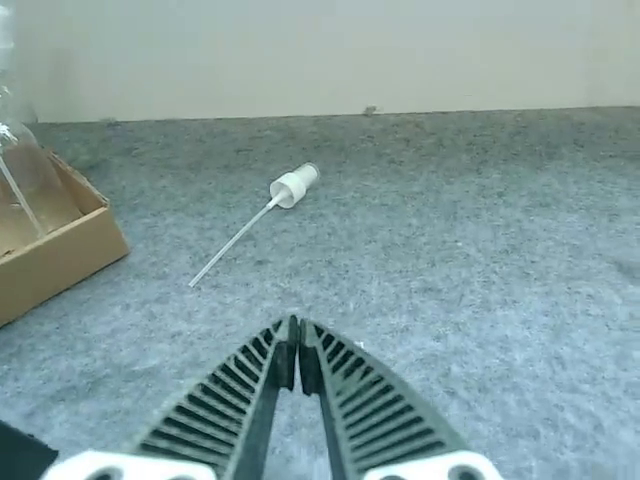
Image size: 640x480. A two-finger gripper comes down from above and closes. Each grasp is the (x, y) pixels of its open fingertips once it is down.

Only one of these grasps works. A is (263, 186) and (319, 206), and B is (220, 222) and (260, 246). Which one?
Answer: A

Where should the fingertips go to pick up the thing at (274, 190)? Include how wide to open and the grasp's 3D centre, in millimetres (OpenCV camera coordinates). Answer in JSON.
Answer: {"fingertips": [[268, 176], [318, 218]], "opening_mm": 70, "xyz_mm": [-30, -34, 343]}

